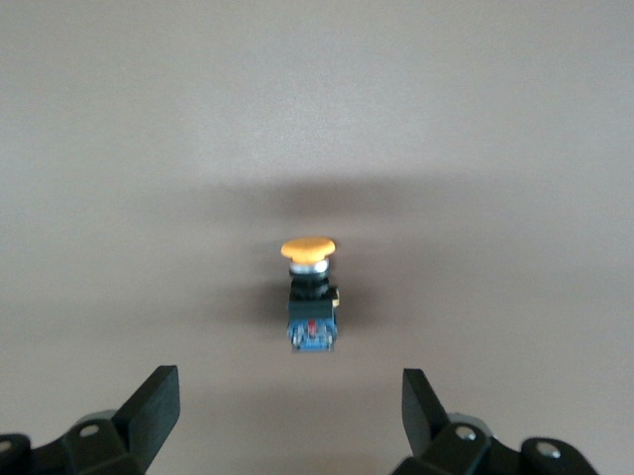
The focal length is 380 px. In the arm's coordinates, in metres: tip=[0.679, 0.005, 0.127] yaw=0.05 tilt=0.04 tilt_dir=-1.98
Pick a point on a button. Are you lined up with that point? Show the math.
Button: at (310, 287)
Going straight down, the gripper lands at: (305, 299)
Error right in the image: about 0.003 m
Error up in the image: about 0.008 m
Image right, in the arm's axes = (cos(yaw), sin(yaw)) = (cos(0.05), sin(0.05)) = (0.999, 0.050)
Image up, in the arm's axes = (-sin(yaw), cos(yaw)) = (-0.050, 0.999)
Move = error right * image right + error up * image up = 0.003 * (0.999, 0.050) + 0.008 * (-0.050, 0.999) = (0.003, 0.008) m
Goal = tip + move = (0.679, 0.005) + (0.003, 0.008) = (0.682, 0.013) m
Length of the move = sqrt(0.003^2 + 0.008^2) = 0.009 m
Lined up (within 0.02 m)? 0.009 < 0.02, so yes
